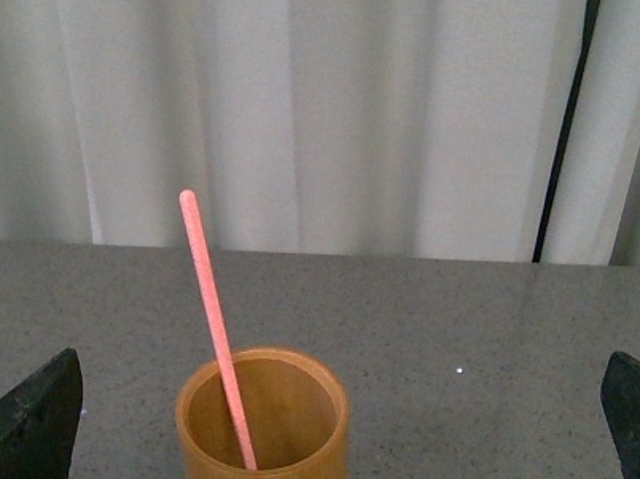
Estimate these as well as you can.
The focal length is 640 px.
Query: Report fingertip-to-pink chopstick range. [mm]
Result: 213 mm
